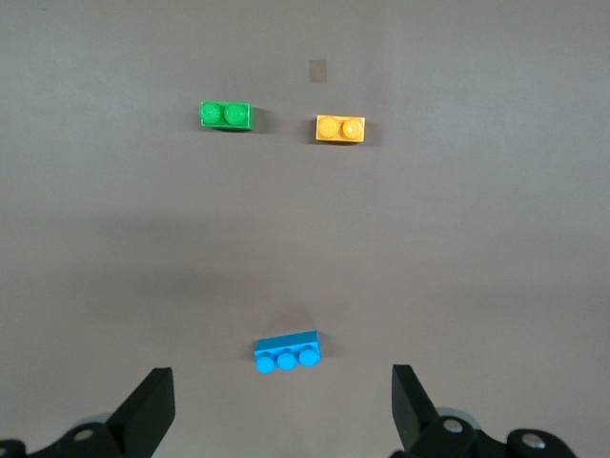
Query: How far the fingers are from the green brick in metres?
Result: From the end effector fingertips to the green brick it is 0.385 metres.
